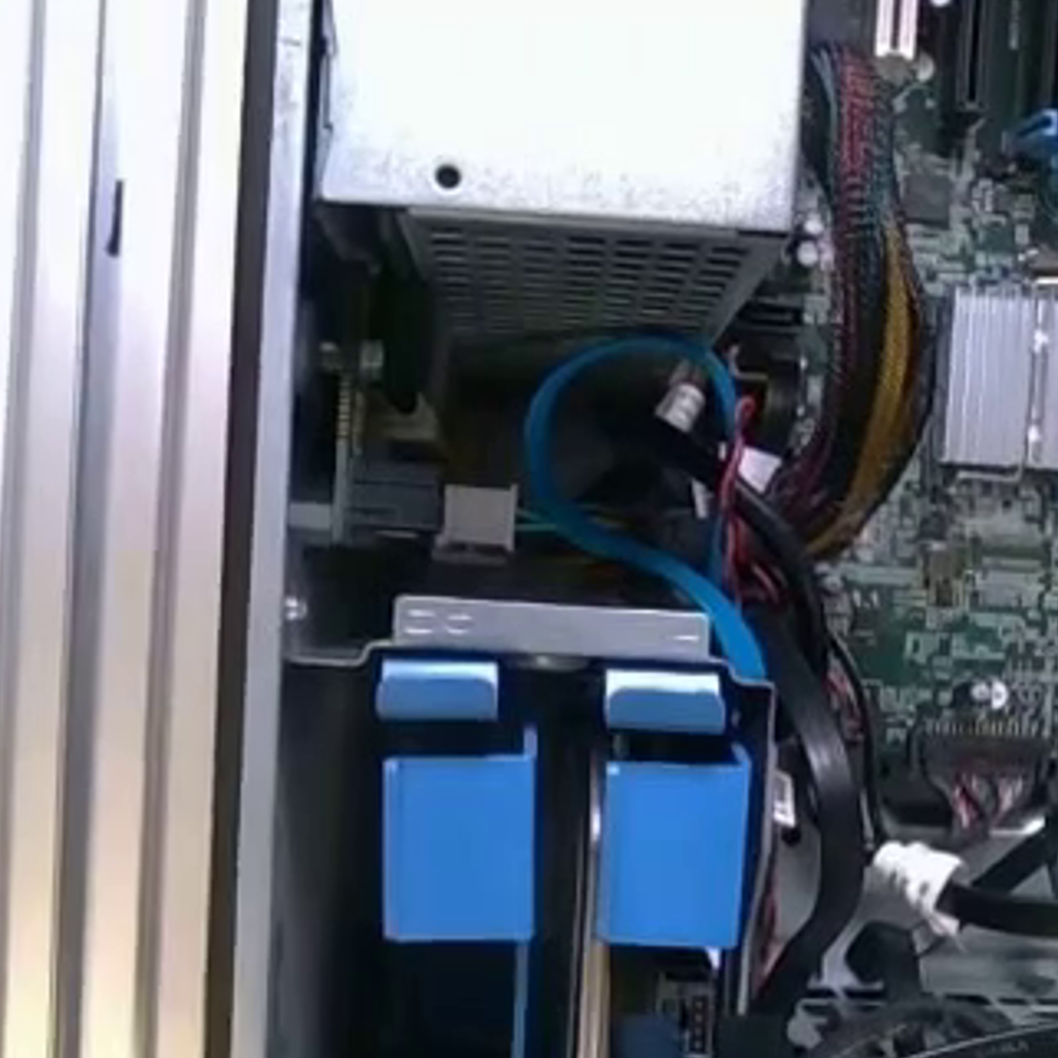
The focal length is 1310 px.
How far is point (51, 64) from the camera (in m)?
0.325
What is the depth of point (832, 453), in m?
0.252
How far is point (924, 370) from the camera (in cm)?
24.5
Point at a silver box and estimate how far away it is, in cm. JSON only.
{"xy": [1033, 357], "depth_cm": 31.0}
